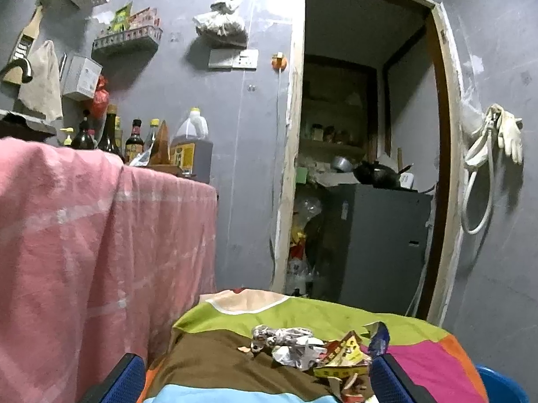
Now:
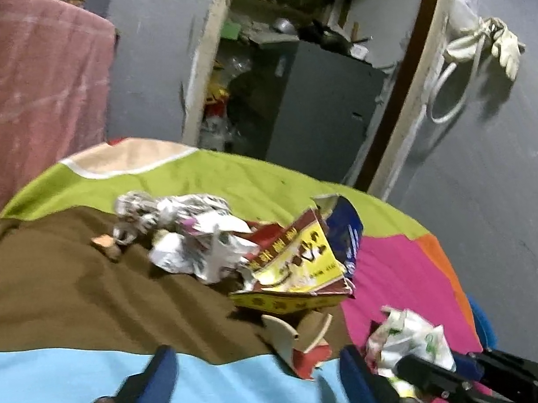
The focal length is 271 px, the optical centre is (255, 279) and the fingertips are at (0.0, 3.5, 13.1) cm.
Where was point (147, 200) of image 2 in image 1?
[270, 329]
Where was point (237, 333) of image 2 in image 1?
[316, 388]
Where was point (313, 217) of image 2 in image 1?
[352, 334]
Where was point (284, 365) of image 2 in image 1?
[338, 401]
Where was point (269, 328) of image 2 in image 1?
[330, 384]
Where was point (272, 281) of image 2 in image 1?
[332, 364]
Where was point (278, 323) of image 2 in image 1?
[334, 379]
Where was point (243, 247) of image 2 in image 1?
[319, 350]
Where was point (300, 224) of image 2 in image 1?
[346, 338]
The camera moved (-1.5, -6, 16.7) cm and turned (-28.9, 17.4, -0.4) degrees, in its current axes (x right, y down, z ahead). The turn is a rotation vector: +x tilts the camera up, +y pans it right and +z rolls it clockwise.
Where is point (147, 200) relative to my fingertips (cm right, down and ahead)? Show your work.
Same point in image 1: (270, 329)
Lens distortion: too large to triangulate
Estimated depth: about 17.7 cm
Right of the camera: about -7.7 cm
Down from the camera: about -5.6 cm
From the fingertips = (right, down, depth) - fingertips = (-7.7, -5.6, 17.7) - (0.0, 3.5, 13.1) = (-7.7, -9.1, 4.6) cm
If I closed now, would that point be between the fingertips? no
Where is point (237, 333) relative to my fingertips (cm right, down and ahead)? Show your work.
Same point in image 1: (316, 388)
Lens distortion: too large to triangulate
Estimated depth: about 14.6 cm
Right of the camera = (x - centre x) * depth / focal length = (237 - 255) * 14.6 / 271 = -1.0 cm
Down from the camera = (y - centre y) * depth / focal length = (333 - 279) * 14.6 / 271 = 2.9 cm
From the fingertips = (right, down, depth) - fingertips = (-1.0, 2.9, 14.6) - (0.0, 3.5, 13.1) = (-1.0, -0.6, 1.5) cm
If I closed now, would that point be between the fingertips? no
